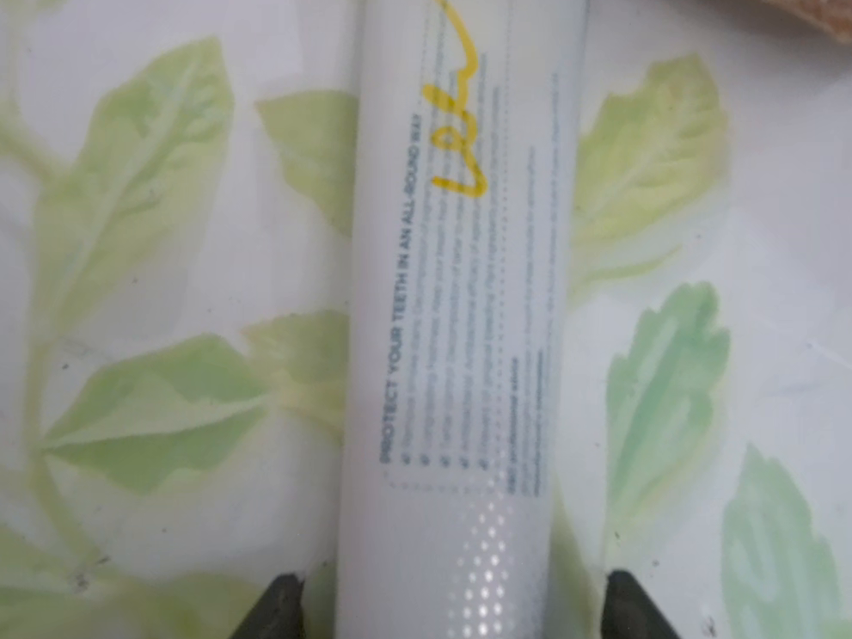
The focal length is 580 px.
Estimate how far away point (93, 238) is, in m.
0.106
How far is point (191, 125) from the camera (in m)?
0.111
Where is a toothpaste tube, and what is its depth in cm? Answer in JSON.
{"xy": [463, 276], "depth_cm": 9.5}
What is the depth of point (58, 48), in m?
0.112
